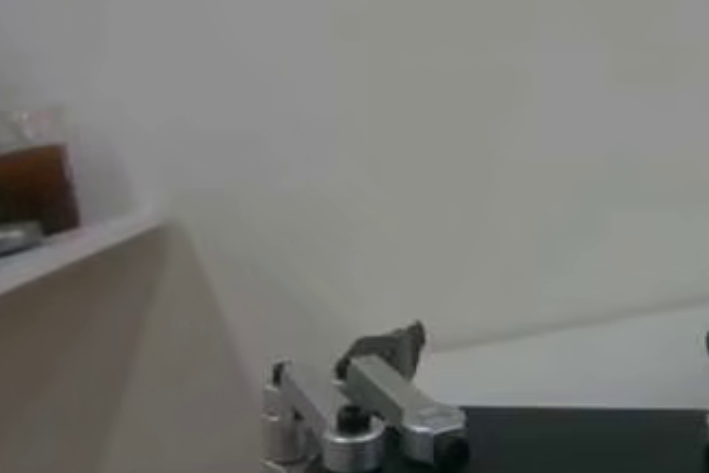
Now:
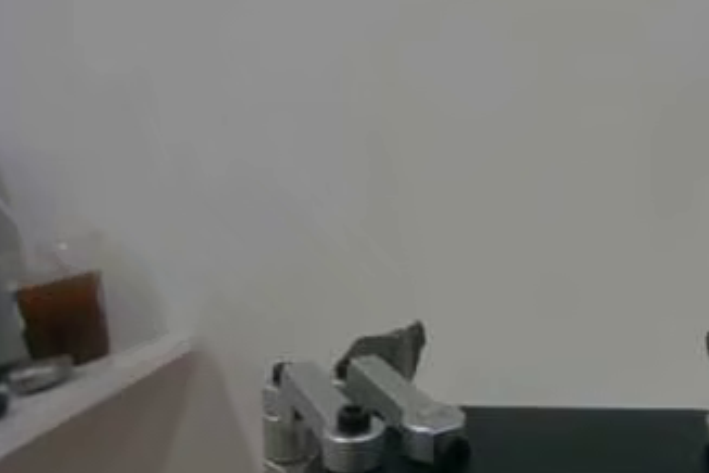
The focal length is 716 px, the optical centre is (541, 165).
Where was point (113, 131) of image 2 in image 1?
[71, 0]
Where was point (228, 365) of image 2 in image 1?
[201, 239]
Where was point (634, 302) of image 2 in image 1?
[603, 174]
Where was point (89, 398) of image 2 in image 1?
[60, 260]
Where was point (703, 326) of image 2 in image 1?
[671, 198]
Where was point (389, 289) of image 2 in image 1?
[359, 162]
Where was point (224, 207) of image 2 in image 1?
[190, 79]
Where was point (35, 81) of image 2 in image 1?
out of view
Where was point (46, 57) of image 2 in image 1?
out of view
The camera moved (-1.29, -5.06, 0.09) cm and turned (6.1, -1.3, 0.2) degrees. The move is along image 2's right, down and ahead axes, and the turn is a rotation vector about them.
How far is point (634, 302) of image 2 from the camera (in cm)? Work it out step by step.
Match in image 1: (603, 174)
Lens distortion: small
With the camera's turn undone = (603, 174) rotated by (-6.1, 1.3, -0.2) degrees = (620, 250)
Disparity in y = 250 − 302 = -52 px
Pixels from centre = 250 − 165 = 85 px
Depth = (focal length × move down − pixels from centre × move ahead) ÷ disparity = (716 × (-5.06) − 85 × 0.09) ÷ (-52) = (-3622.96 − 7.65) ÷ (-52) = -3630.61 ÷ (-52) = 69.8 cm
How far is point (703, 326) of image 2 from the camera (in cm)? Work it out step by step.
Match in image 1: (671, 198)
Lens distortion: small
With the camera's turn undone = (671, 198) rotated by (-6.1, 1.3, -0.2) degrees = (690, 275)
Disparity in y = 275 − 326 = -51 px
Pixels from centre = 275 − 165 = 110 px
Depth = (focal length × move down − pixels from centre × move ahead) ÷ disparity = (716 × (-5.06) − 110 × 0.09) ÷ (-51) = (-3622.96 − 9.9) ÷ (-51) = -3632.86 ÷ (-51) = 71.2 cm
